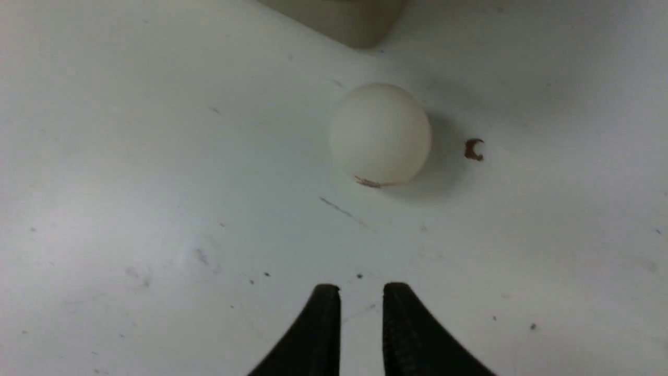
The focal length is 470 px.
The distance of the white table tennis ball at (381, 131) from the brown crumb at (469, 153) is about 0.055 m.
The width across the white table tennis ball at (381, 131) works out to 0.038 m.
